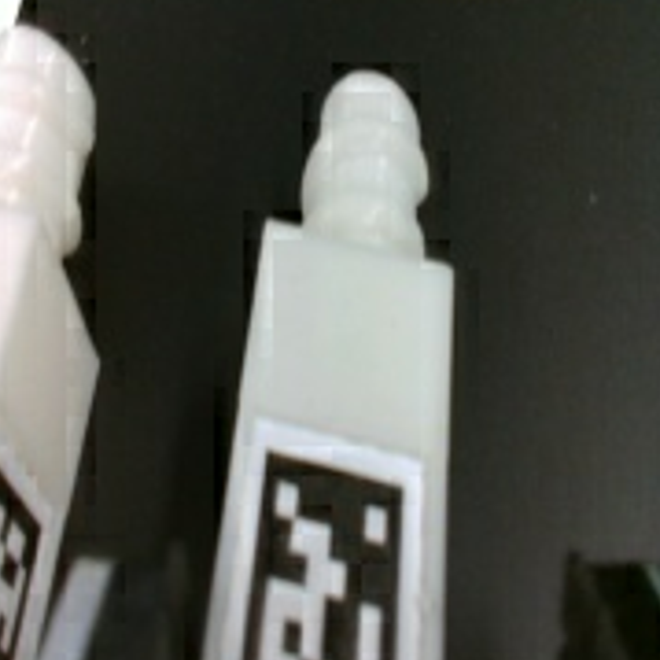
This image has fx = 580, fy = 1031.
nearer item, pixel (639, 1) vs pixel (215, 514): pixel (215, 514)
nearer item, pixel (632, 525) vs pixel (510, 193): pixel (632, 525)
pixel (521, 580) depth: 4.3 inches
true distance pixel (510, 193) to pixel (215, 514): 3.0 inches
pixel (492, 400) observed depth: 4.6 inches
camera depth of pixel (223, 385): 4.6 inches
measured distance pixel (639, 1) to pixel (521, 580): 3.7 inches
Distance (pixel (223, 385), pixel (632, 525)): 3.2 inches
